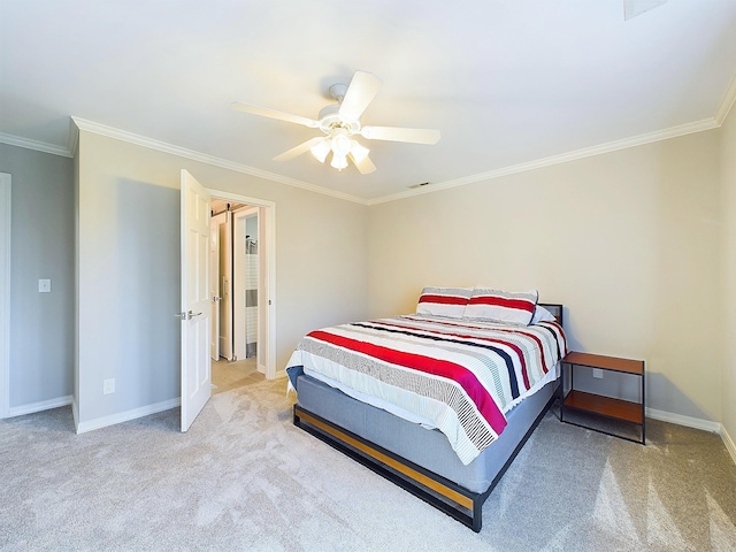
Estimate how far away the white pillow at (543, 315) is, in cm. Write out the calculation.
Edge pixels: (531, 320), (556, 320)
Real span ≈ 23.6 cm
Apparent span = 556 - 531 = 25 px
Focal length ≈ 320 px
Depth = focal length × real span / apparent span = 320 × 23.6 / 25 = 302.1 cm
